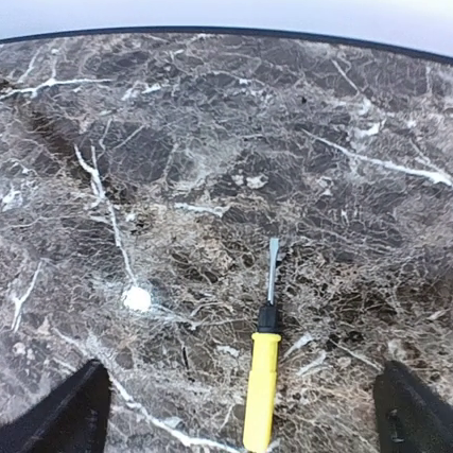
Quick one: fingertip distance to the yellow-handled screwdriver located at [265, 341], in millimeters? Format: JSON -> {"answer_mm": 136}
